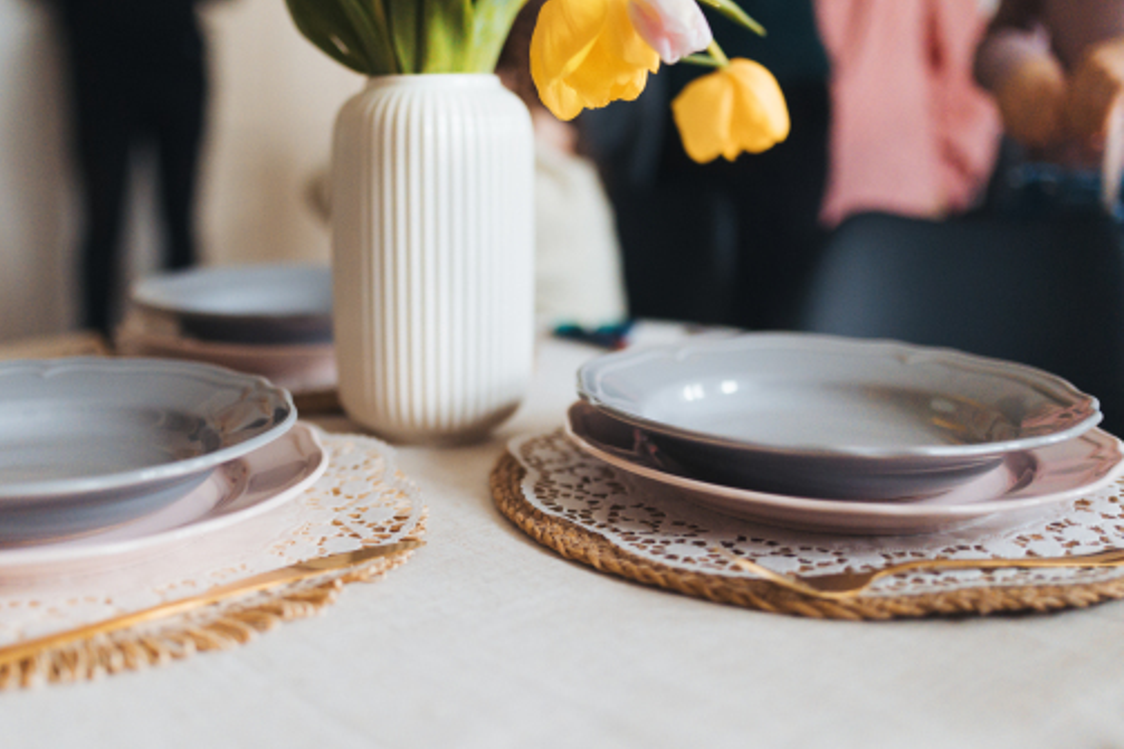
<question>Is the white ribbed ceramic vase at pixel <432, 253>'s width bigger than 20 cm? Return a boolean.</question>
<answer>False</answer>
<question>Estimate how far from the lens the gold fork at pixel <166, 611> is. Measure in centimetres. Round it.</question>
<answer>53 cm</answer>
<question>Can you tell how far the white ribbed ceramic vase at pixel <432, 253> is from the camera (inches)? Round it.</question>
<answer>29 in</answer>
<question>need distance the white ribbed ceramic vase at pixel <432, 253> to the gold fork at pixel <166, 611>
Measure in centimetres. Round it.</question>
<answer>29 cm</answer>
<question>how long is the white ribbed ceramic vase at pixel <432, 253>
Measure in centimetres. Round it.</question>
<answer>21 cm</answer>
